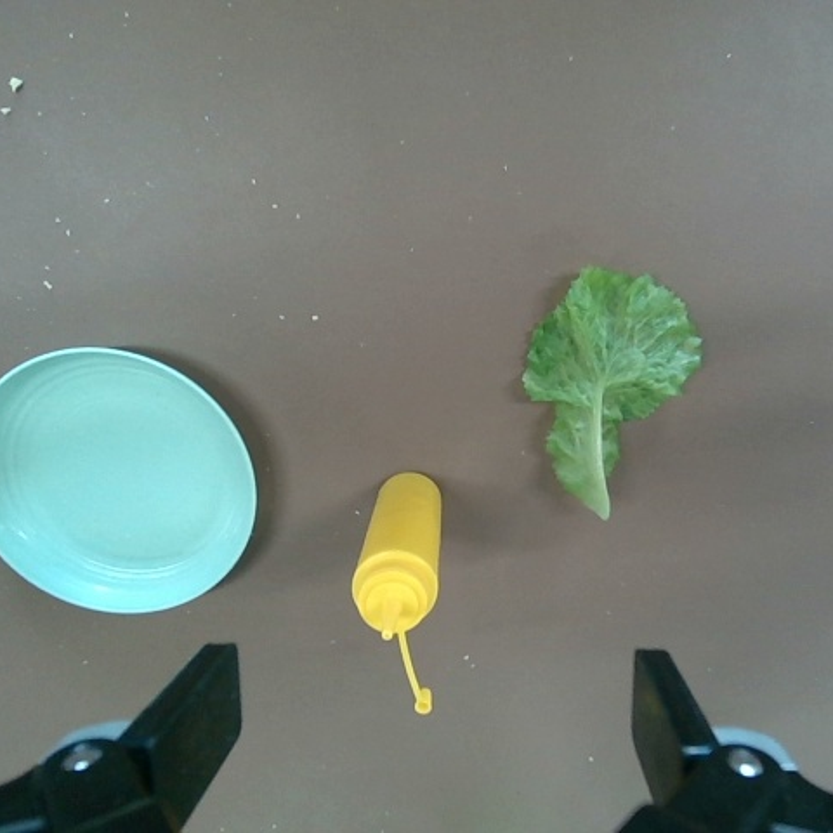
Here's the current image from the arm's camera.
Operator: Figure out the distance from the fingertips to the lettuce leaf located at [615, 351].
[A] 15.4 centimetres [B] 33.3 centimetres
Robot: [B]
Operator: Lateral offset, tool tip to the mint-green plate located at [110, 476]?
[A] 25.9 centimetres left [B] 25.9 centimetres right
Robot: [A]
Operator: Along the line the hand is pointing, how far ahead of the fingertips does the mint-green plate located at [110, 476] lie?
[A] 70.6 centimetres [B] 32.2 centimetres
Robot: [B]
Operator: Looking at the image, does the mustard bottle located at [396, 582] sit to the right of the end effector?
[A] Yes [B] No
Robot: [B]
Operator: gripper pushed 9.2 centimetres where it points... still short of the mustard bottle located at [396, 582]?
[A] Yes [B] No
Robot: [A]
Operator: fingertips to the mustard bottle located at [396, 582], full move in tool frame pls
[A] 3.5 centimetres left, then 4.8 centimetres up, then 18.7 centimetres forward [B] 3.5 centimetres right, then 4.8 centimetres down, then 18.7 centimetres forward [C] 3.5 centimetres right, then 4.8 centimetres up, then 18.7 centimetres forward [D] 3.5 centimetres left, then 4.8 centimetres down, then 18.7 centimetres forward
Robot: [D]
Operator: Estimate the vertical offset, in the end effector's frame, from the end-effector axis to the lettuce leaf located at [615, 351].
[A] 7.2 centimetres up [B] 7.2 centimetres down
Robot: [A]
